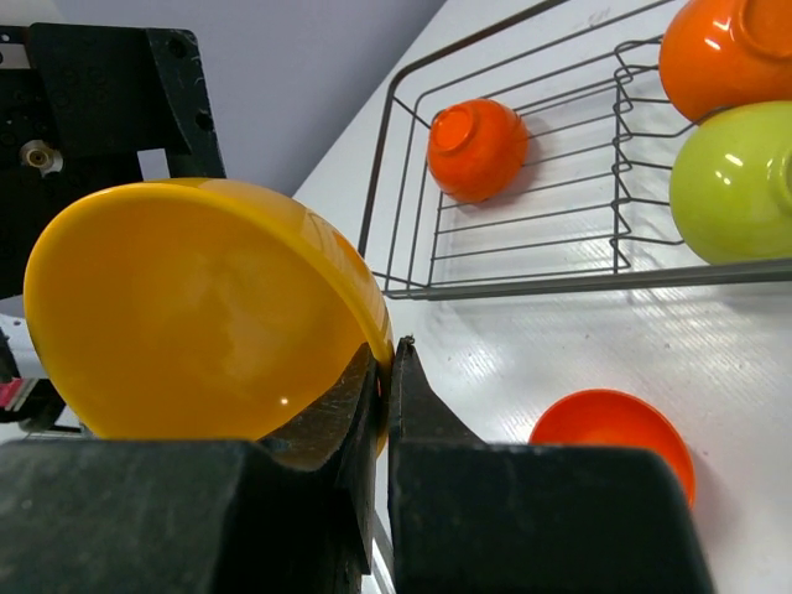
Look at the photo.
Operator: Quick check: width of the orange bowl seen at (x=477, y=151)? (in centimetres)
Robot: 10.1 centimetres
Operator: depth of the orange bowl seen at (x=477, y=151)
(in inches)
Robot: 18.7 inches
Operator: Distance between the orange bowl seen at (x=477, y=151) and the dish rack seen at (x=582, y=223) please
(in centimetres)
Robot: 12.2 centimetres
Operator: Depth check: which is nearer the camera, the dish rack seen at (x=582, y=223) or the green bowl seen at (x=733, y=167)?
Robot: the green bowl
